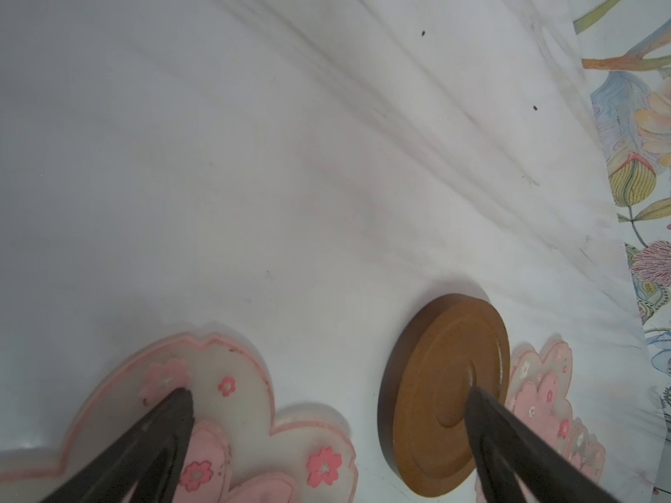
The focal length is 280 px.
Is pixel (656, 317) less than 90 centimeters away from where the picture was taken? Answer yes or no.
yes
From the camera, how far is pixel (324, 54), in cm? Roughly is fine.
12
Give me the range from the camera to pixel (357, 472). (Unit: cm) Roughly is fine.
15
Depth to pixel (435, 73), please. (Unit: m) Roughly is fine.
0.15
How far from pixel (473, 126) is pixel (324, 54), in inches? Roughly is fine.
4
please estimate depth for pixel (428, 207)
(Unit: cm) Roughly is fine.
16
